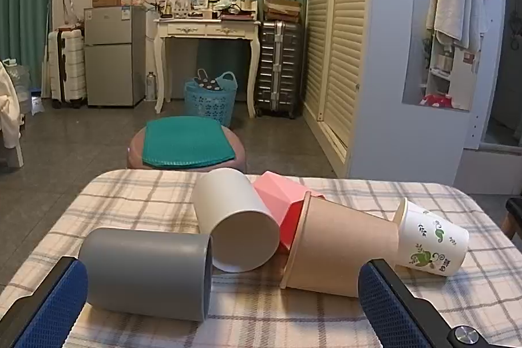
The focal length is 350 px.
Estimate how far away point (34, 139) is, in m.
2.073
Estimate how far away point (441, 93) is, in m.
1.364
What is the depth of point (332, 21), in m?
1.920
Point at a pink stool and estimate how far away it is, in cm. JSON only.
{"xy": [134, 152], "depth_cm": 71.6}
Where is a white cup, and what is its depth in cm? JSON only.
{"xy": [430, 242], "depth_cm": 28.9}
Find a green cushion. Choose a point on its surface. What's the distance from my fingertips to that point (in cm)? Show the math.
Where the fingertips would meet: at (221, 255), depth ≈ 13.1 cm
Green cushion: at (182, 142), depth ≈ 75.9 cm
Ahead = object depth - fingertip depth = 75.9 - 13.1 = 62.8 cm
Right of the fingertips ≈ -8.5 cm
Down from the fingertips ≈ -8.2 cm
Total distance = sqrt(ahead^2 + right^2 + down^2) = sqrt(62.8^2 + (-8.5)^2 + (-8.2)^2) = 63.9 cm
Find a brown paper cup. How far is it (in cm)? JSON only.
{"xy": [337, 237], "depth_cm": 26.6}
